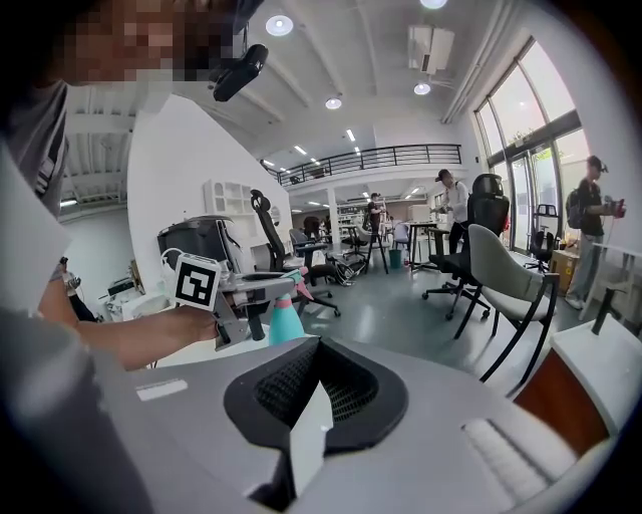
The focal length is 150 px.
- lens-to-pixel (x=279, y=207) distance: 4.4 m
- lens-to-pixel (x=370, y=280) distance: 2.1 m
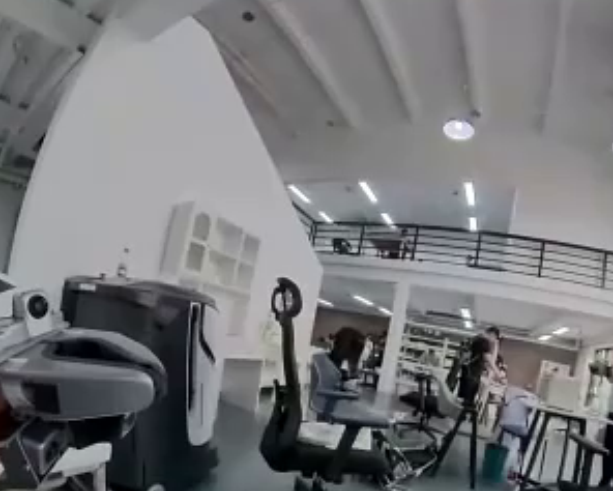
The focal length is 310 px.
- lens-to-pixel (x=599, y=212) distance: 4.9 m
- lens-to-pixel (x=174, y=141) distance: 2.9 m
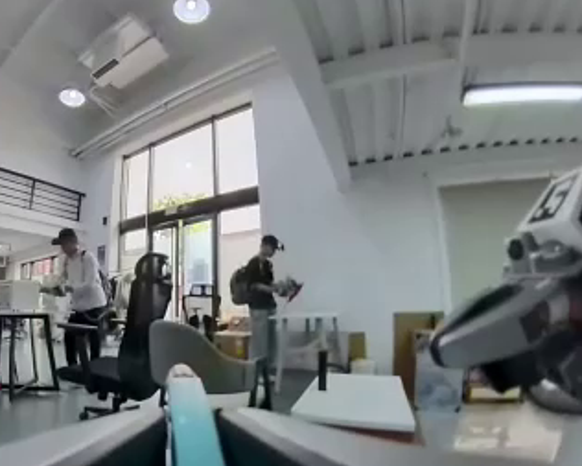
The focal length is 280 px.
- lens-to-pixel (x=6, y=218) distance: 3.5 m
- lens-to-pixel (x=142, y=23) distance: 3.6 m
